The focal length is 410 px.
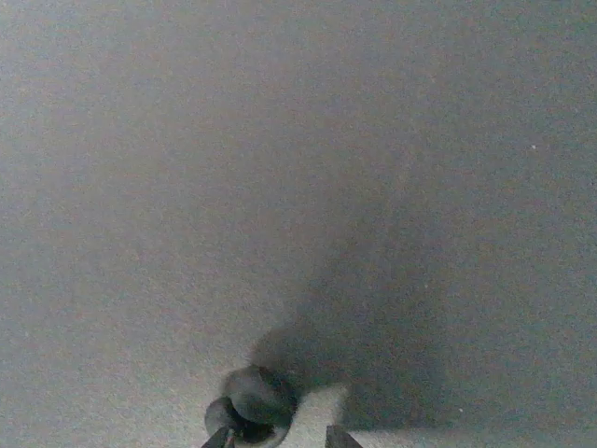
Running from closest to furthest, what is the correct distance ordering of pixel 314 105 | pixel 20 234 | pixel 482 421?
pixel 482 421, pixel 314 105, pixel 20 234

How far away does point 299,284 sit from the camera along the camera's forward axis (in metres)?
0.125

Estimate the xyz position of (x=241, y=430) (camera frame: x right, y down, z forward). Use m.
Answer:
(-0.017, 0.061, 0.118)

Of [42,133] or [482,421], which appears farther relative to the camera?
[42,133]

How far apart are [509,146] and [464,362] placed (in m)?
0.061

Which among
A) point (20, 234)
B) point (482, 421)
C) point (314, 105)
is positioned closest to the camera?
point (482, 421)

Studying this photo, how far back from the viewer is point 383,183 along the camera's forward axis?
0.124 meters

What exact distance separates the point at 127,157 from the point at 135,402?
3.44 inches

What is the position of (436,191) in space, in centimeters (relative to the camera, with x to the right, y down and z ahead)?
(4.0, -0.9, 12.0)

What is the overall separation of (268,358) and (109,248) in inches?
2.78

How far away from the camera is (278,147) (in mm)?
133

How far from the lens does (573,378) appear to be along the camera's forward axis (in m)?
0.106

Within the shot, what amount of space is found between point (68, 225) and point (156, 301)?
0.049 m

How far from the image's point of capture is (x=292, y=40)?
13.8 cm

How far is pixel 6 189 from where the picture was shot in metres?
0.159

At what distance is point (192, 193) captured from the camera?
0.454 feet

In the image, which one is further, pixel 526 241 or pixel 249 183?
pixel 249 183

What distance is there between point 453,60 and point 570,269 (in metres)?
0.067

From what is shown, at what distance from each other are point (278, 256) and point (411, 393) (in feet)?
0.179

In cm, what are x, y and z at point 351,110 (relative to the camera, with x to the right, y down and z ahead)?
(1.6, -3.6, 12.9)

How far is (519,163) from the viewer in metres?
0.116

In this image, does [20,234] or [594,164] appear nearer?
[594,164]

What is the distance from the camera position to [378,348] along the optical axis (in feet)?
0.386
